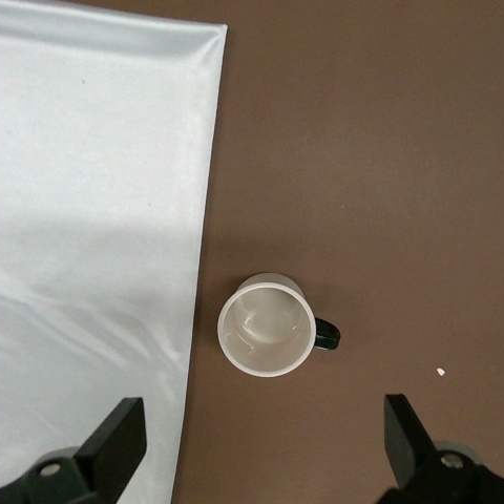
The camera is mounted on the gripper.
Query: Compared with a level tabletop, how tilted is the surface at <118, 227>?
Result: ~0°
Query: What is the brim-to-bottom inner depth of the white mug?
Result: ~9 centimetres
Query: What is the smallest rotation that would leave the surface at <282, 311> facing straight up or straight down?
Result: ~2°
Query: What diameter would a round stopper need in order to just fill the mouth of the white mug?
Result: ~9 centimetres
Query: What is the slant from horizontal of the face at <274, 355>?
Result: ~90°
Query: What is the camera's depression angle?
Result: ~82°
